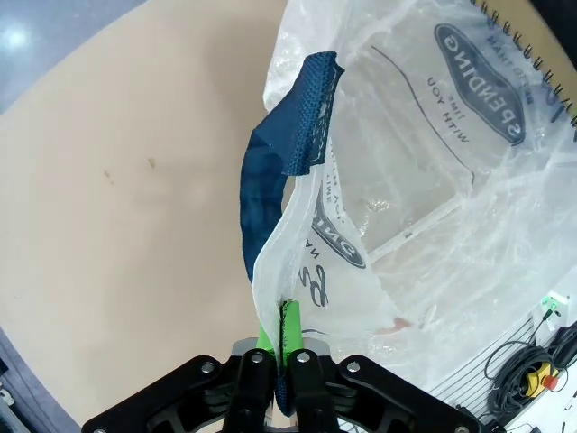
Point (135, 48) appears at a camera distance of 12.6 inches.
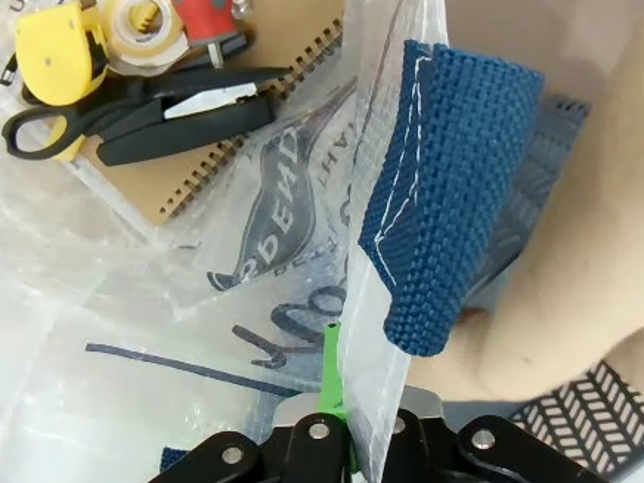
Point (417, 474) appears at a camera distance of 3.4 inches.
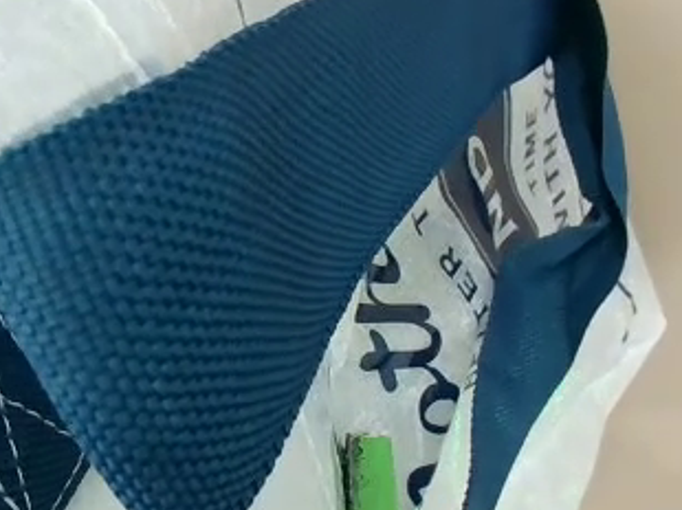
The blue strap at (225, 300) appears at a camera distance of 3.1 inches.
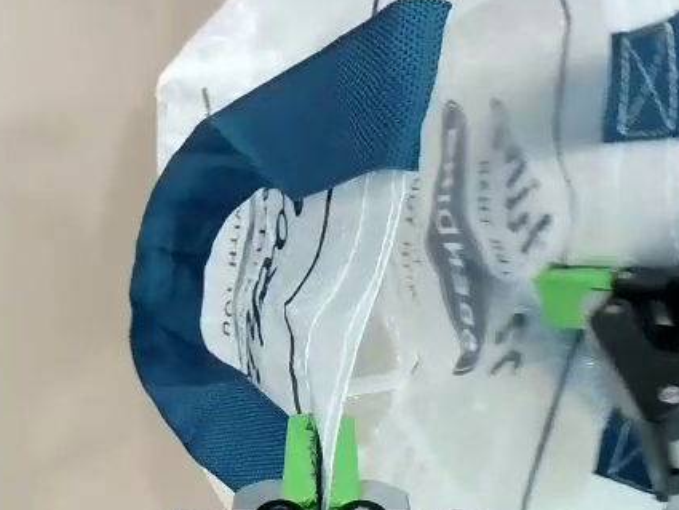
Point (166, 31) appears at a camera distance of 14.1 inches.
